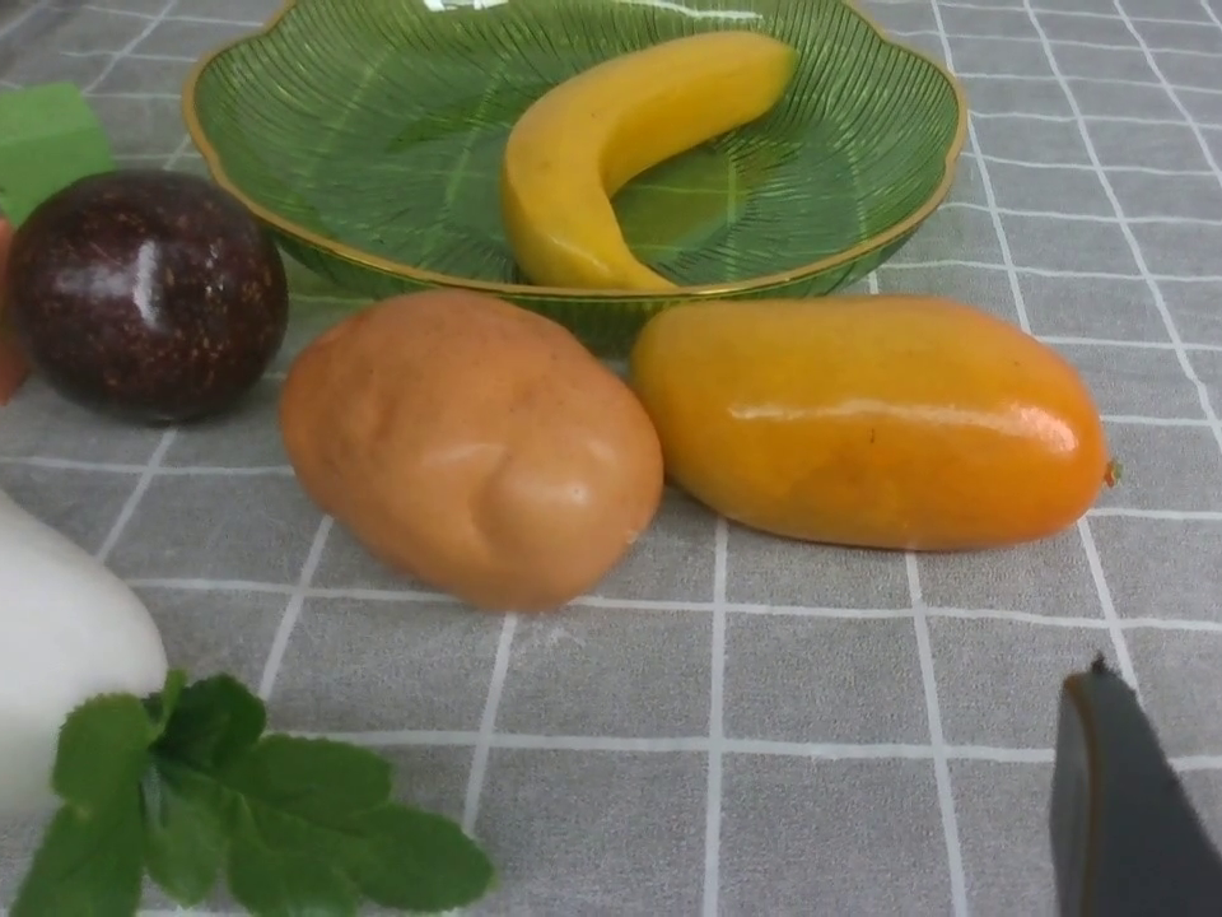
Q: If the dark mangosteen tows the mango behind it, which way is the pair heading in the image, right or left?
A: left
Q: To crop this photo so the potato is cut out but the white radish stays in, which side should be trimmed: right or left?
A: right
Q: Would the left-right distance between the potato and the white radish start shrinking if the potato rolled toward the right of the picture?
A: no
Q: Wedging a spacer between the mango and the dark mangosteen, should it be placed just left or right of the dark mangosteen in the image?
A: right
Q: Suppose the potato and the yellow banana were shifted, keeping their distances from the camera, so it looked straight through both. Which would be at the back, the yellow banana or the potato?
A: the yellow banana
